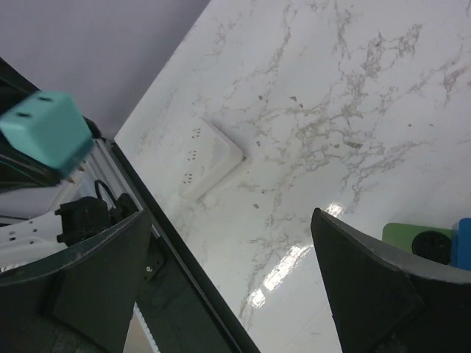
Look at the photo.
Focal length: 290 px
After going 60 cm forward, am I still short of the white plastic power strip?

No.

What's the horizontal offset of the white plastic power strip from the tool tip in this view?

Left by 3.6 cm.

